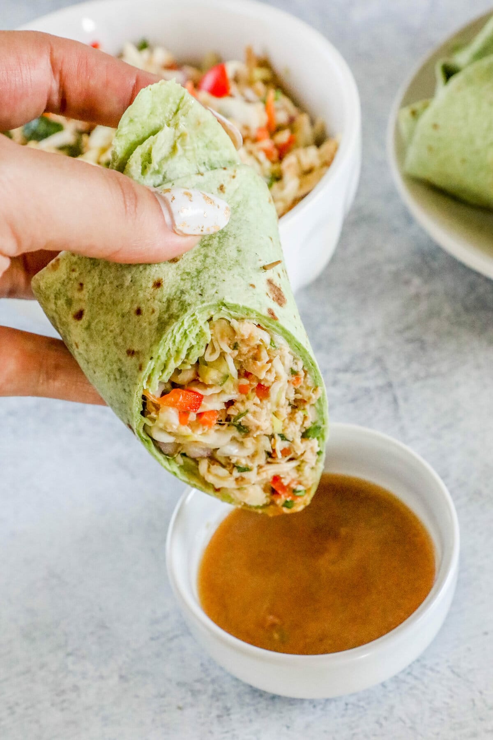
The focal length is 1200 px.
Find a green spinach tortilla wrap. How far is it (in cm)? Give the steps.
Pixel: (201, 324)
Edge pixels: (139, 93), (254, 507)
Size in the image = sqrt((254 - 139)^2 + (507 - 93)^2) = 430 px
Actual size ≈ 12.3 cm
Depth = focal length * actual size / size in the image = 1200 * 12.3 / 430 = 34.3 cm
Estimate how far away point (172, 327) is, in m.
0.324
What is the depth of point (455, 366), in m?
0.457
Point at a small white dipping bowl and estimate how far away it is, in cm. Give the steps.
Pixel: (344, 664)
Edge pixels: (204, 648), (450, 502)
Size in the image = sqrt((450 - 204)^2 + (648 - 502)^2) = 286 px
Actual size ≈ 8.5 cm
Depth = focal length * actual size / size in the image = 1200 * 8.5 / 286 = 35.7 cm
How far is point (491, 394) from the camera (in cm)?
44.8
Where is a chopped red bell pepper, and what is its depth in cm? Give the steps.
Pixel: (182, 399)
Edge pixels: (157, 399), (201, 401)
Size in the image = sqrt((201 - 157)^2 + (401 - 399)^2) = 44 px
Actual size ≈ 1.3 cm
Depth = focal length * actual size / size in the image = 1200 * 1.3 / 44 = 35.5 cm
